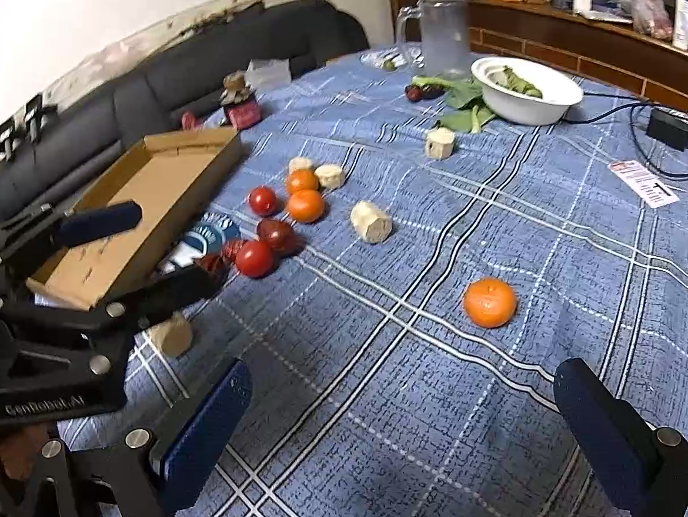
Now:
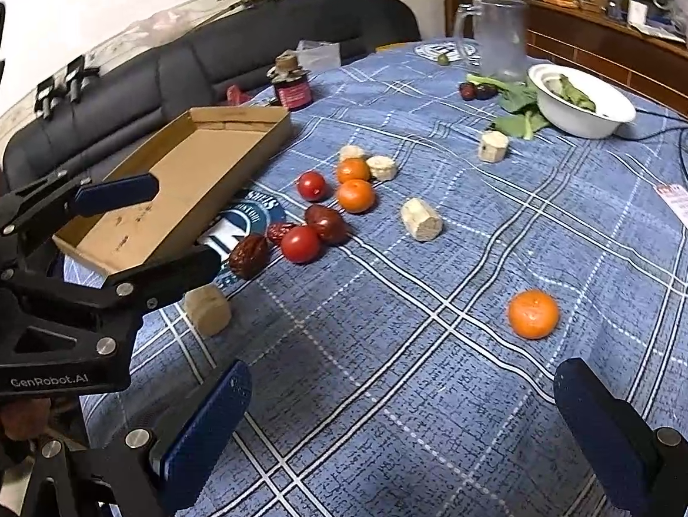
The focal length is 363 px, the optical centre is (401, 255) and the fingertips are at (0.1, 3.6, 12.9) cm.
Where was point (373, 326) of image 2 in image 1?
[330, 332]
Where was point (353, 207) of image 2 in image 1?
[304, 217]
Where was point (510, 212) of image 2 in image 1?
[460, 205]
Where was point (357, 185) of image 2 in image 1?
[306, 195]
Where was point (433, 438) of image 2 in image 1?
[400, 437]
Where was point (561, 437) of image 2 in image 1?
[534, 423]
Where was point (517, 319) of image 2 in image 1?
[473, 309]
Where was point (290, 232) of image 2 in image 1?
[244, 248]
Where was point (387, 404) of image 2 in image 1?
[350, 407]
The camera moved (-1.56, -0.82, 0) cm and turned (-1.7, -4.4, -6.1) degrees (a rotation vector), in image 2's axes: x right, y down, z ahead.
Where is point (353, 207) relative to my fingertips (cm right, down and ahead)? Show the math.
Same point in image 1: (304, 217)
Lens distortion: too large to triangulate
Depth by eye ≈ 32.4 cm
Right of the camera = (x − centre x) × depth ÷ focal length = (353 − 401) × 32.4 ÷ 363 = -4.3 cm
Down from the camera = (y − centre y) × depth ÷ focal length = (207 − 255) × 32.4 ÷ 363 = -4.3 cm
From the fingertips = (right, down, depth) − fingertips = (-4.3, -4.3, 32.4) − (0.1, 3.6, 12.9) = (-4.4, -7.9, 19.5) cm
Would the fingertips close on that exact spot? no
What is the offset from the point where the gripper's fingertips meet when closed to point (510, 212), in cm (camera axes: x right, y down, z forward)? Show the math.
Same point in image 1: (460, 205)
Lens distortion: too large to triangulate
Depth by eye ≈ 32.3 cm
Right of the camera ≈ 10.1 cm
Down from the camera ≈ -4.0 cm
From the fingertips = (right, down, depth) − fingertips = (10.1, -4.0, 32.3) − (0.1, 3.6, 12.9) = (10.0, -7.6, 19.4) cm
Would the fingertips close on that exact spot? no
